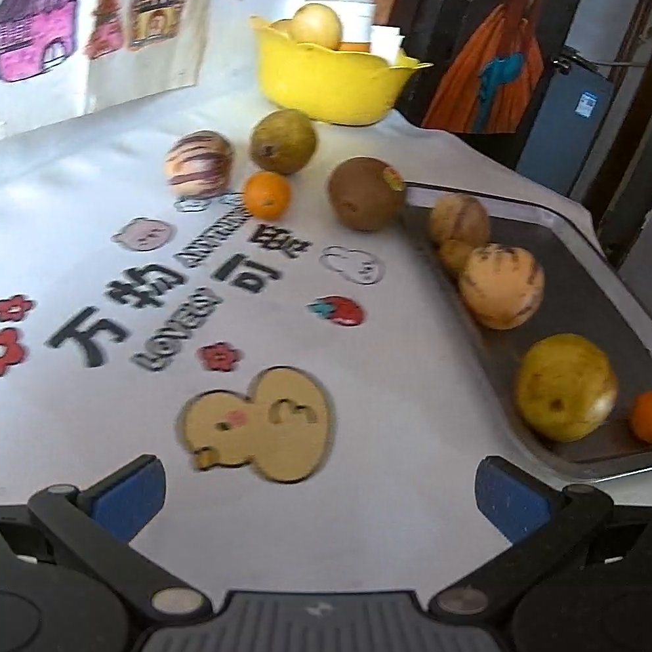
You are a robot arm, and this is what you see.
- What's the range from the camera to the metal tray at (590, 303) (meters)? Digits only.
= 0.35
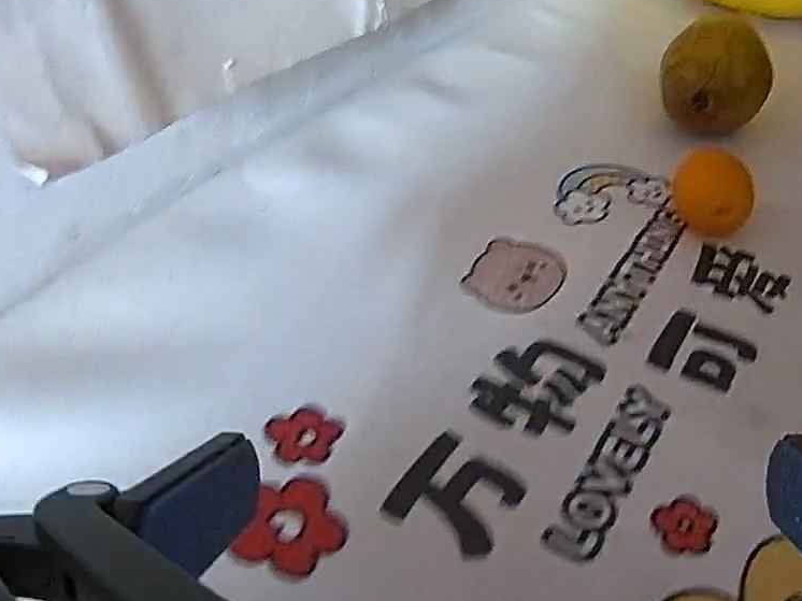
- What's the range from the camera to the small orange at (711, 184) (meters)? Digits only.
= 0.30
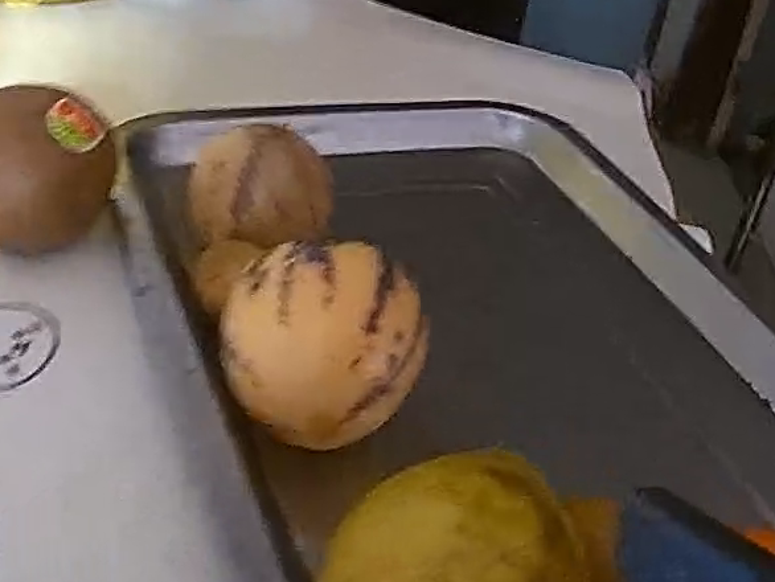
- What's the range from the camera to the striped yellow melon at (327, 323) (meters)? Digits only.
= 0.23
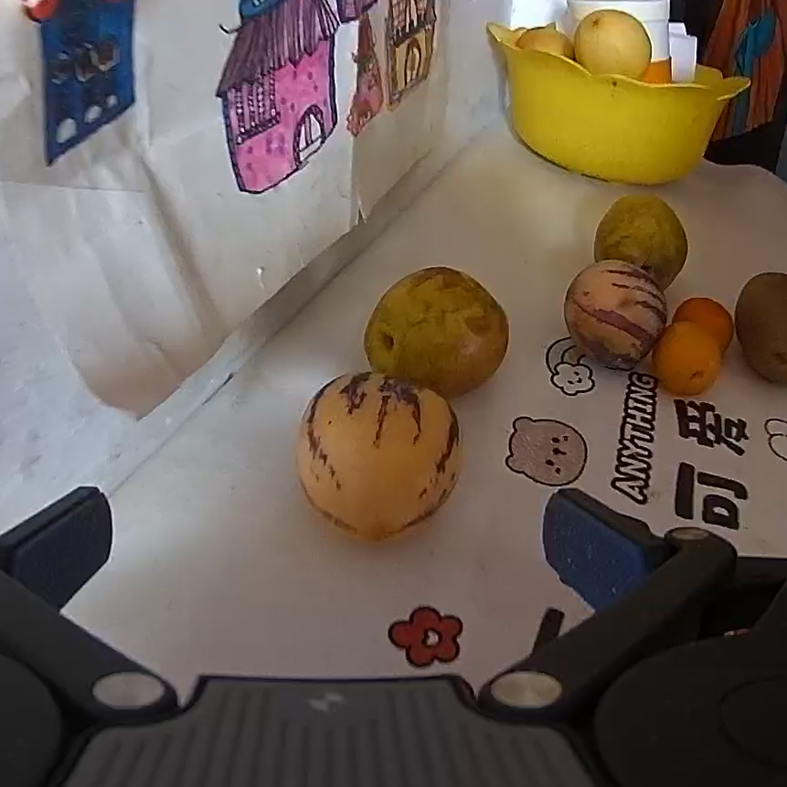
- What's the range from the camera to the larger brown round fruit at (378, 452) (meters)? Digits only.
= 0.19
